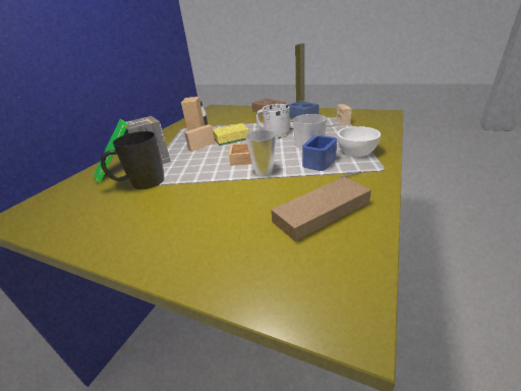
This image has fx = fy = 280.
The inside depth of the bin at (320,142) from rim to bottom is 4.4 cm.
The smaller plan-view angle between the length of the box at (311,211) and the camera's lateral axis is 32°.
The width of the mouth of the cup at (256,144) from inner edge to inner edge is 6.3 cm.
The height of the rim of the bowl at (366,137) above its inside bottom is 4.6 cm.
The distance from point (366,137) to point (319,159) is 19.2 cm.
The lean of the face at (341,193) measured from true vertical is 90°.
